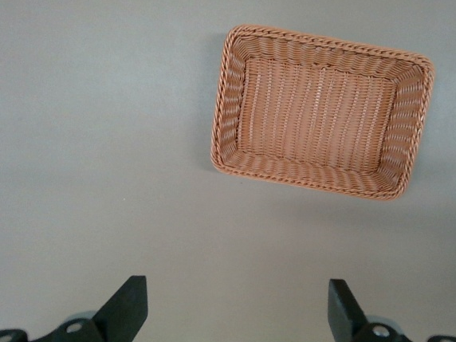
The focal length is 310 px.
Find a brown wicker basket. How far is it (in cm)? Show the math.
Location: (317, 112)
Opposite edges: (218, 95), (422, 130)
Size in the image = sqrt((422 - 218)^2 + (130 - 95)^2) = 207 px
Actual size: about 34.3 cm
Depth = focal length * actual size / size in the image = 310 * 34.3 / 207 = 51.4 cm
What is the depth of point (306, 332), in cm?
65.3
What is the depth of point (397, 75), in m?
0.533
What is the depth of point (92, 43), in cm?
55.5
